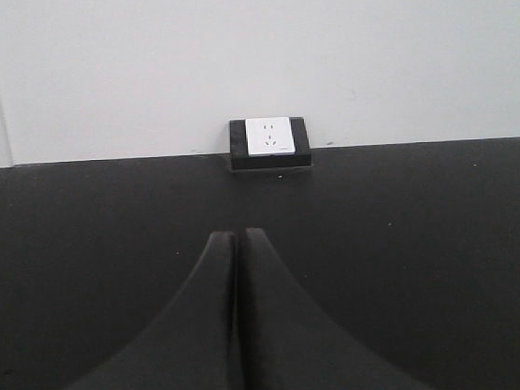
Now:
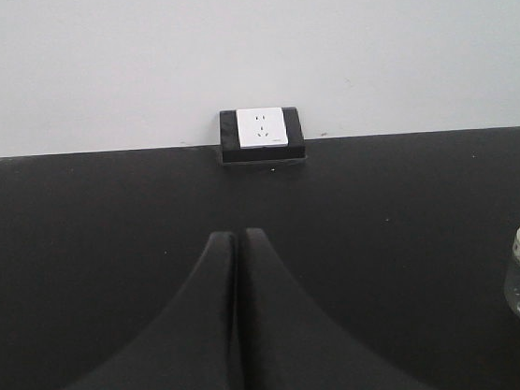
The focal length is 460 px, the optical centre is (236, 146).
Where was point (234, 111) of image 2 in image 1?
[243, 121]
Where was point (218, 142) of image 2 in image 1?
[227, 150]
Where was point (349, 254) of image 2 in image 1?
[352, 257]
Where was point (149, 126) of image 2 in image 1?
[161, 135]
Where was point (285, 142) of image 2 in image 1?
[292, 150]
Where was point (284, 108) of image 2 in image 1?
[292, 118]
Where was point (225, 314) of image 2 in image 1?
on the gripper
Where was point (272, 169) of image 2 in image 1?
[279, 176]
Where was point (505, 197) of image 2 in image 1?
[504, 204]
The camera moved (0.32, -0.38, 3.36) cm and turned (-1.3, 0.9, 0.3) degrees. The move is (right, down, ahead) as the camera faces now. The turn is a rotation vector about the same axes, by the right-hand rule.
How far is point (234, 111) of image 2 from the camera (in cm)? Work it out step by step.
Match in image 1: (243, 121)
Lens distortion: small
Corrected for the turn = (243, 121) rotated by (1.3, -0.9, -0.3) degrees = (236, 111)
Parallax in x = 236 − 234 = 2 px, too small to triangulate
Depth by eye ≈ 85.4 cm
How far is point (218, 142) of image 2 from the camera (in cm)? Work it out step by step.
Match in image 1: (227, 150)
Lens distortion: small
Corrected for the turn = (227, 150) rotated by (1.3, -0.9, -0.3) degrees = (220, 140)
Parallax in x = 220 − 218 = 2 px, too small to triangulate
Depth by eye ≈ 89.6 cm
